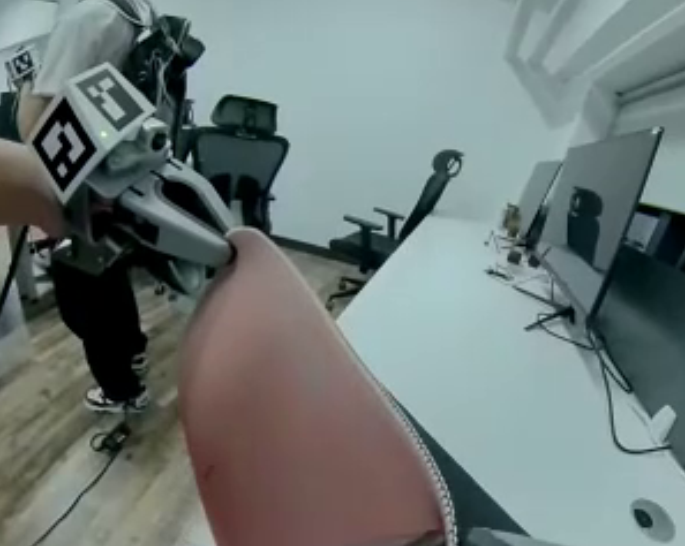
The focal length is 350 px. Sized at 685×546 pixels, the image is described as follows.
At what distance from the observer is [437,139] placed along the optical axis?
2.778 m

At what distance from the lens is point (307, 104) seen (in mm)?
3060

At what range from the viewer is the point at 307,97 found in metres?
3.046

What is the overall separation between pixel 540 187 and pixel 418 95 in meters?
1.680

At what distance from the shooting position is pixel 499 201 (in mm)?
2708

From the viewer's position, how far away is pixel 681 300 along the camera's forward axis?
0.411 metres

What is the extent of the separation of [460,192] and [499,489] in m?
2.787

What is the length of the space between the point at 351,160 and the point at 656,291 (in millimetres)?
2780

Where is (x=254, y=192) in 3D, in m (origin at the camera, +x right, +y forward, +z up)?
(-0.520, 2.177, 0.477)

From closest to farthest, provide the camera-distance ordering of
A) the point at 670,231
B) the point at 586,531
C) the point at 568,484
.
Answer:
1. the point at 586,531
2. the point at 568,484
3. the point at 670,231

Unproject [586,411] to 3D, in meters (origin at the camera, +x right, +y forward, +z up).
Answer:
(0.386, 0.430, -0.213)

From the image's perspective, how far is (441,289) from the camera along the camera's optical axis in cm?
87.7

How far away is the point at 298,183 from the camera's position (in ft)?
10.661

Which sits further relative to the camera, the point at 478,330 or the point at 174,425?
the point at 174,425

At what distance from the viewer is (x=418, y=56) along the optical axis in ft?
8.828

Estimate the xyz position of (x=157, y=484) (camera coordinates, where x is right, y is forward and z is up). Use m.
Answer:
(-0.676, 1.052, -0.662)

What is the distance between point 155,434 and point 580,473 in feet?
4.784

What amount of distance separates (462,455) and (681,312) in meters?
0.465

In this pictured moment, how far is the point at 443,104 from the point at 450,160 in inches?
35.47

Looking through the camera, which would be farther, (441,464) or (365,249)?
(365,249)

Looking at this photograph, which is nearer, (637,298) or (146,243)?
(146,243)

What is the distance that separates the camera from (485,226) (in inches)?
84.25

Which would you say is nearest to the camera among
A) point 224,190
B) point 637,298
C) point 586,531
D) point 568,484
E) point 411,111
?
point 586,531
